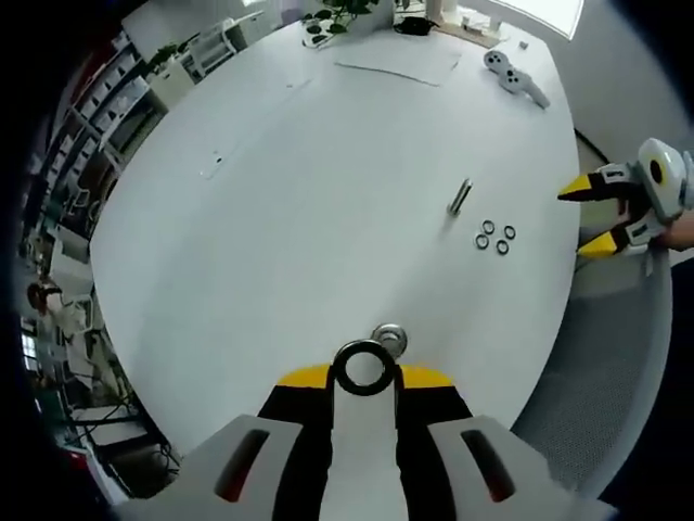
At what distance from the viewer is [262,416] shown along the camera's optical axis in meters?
0.06

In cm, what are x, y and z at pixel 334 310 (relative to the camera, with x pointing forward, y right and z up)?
(24.7, -2.8, -5.1)

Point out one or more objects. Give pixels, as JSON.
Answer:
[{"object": "game controller", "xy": [512, 78]}, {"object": "paper sheet", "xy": [396, 60]}, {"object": "dark ring washer", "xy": [363, 369]}, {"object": "thick metal stud", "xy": [387, 340]}]

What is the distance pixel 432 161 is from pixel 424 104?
139 mm

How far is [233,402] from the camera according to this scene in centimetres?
22.8

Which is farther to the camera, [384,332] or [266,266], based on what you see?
[266,266]

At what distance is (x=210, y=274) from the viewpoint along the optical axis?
275mm

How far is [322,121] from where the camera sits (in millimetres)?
325

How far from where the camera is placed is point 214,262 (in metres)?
0.28

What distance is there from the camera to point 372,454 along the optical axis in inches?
7.84

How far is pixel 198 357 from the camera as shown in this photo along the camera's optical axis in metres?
0.25

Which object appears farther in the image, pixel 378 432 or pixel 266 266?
pixel 266 266

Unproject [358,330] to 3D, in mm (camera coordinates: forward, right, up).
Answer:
(240, -2, -71)

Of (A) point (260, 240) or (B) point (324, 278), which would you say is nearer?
(B) point (324, 278)

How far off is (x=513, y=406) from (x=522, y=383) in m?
0.03

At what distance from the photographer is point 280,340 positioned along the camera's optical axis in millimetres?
244

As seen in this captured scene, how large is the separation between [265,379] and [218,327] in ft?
0.31

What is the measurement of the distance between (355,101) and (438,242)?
0.29 meters
